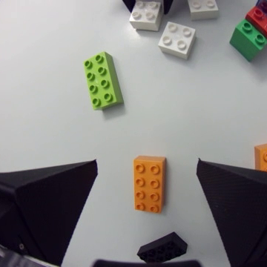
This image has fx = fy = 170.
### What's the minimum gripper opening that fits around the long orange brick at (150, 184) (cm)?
3.2

